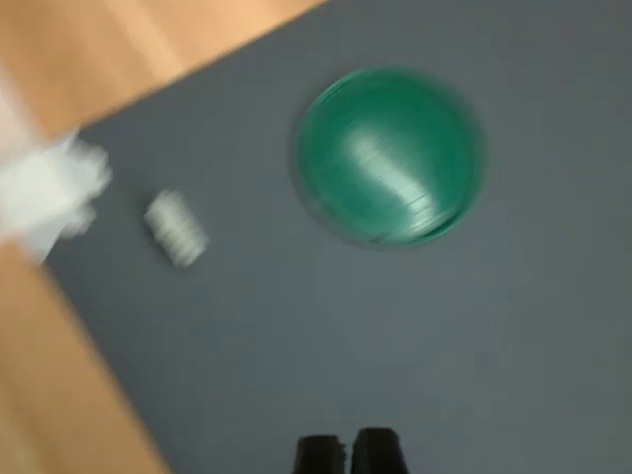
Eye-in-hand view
From where the picture was taken, the white terminal at x=175, y=227 is about 271 mm away.
The straight-line distance between the white terminal at x=175, y=227 and the green lid at x=387, y=155 is 105 mm.
The camera's distance to the surface at x=63, y=160 comes out to 289 mm.
The surface at x=39, y=63 and the surface at x=620, y=356 are 304 mm apart.
Along the camera's viewing axis, the green lid at x=387, y=155 is 305 mm out.
From where the picture was taken, the surface at x=177, y=172 is about 294 mm away.
The real-world distance between the surface at x=198, y=374 and the surface at x=177, y=172 is approximately 92 mm.
The distance from the camera to the surface at x=620, y=356 is 304 mm.
